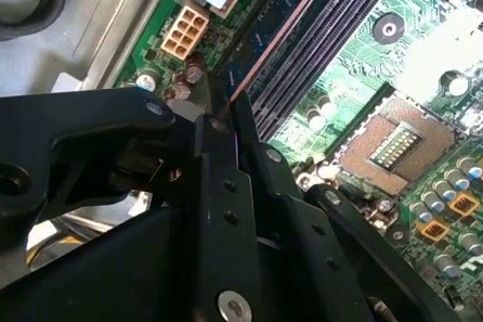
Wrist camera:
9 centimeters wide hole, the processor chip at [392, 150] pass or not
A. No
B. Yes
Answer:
B.
